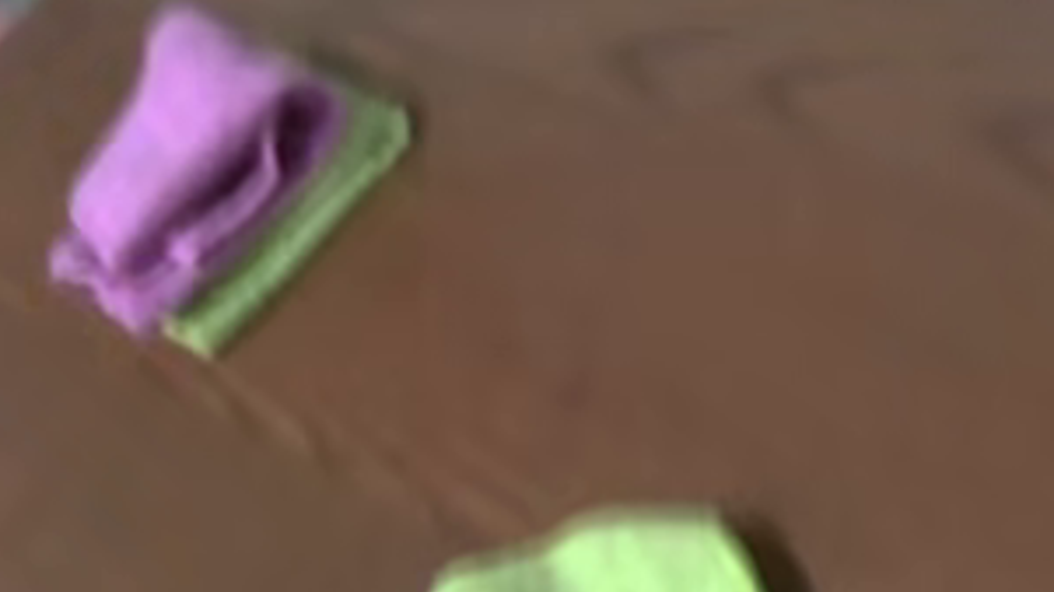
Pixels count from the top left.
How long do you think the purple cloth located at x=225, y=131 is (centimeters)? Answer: 15.0
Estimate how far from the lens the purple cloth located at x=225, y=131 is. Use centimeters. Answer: 53.9
